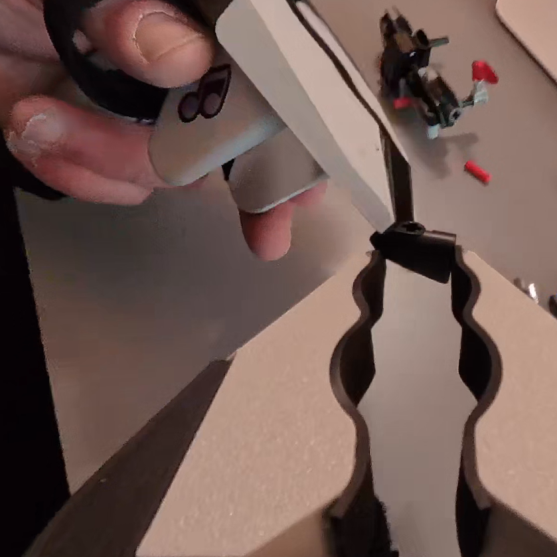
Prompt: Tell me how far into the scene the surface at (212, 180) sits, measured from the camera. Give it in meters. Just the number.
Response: 0.276

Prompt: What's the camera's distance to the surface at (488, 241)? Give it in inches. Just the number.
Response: 9.8

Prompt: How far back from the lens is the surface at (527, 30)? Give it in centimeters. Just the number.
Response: 34.1

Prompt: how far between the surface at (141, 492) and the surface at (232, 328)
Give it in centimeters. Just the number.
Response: 15.4

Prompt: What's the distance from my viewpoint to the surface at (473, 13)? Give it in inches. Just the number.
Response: 14.1

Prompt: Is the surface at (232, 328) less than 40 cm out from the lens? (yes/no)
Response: yes

